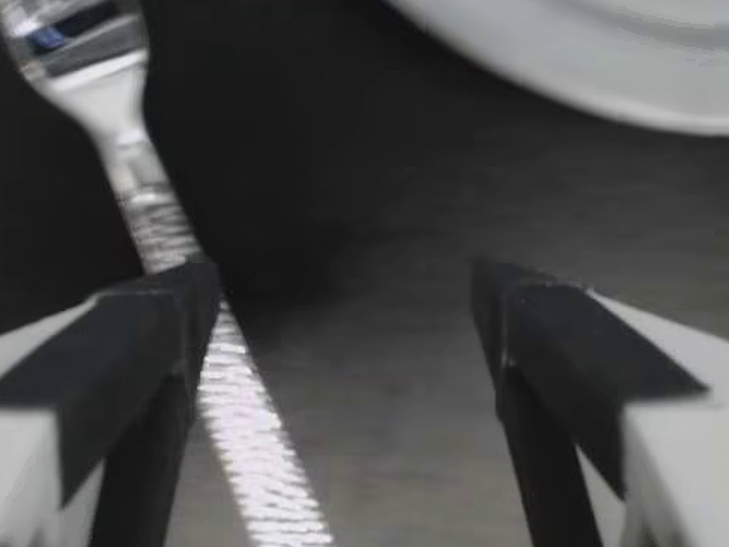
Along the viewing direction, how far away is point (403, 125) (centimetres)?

21.3 cm

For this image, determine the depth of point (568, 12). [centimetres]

21.0 cm

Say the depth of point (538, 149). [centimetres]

22.0 cm

